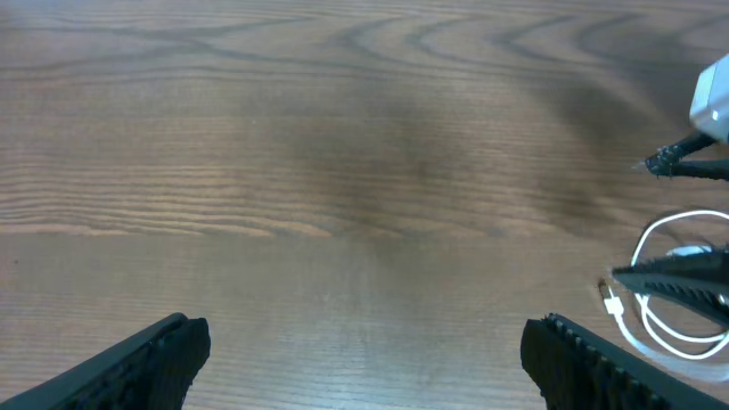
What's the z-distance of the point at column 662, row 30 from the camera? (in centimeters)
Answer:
45.2
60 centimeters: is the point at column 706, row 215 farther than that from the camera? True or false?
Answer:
False
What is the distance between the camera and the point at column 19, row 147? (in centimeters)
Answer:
43.5
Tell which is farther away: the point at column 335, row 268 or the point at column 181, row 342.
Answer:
point at column 335, row 268
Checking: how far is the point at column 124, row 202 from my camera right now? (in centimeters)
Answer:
40.8
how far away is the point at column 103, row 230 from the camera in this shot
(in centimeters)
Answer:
39.8
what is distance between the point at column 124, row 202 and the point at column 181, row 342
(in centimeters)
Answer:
39.7
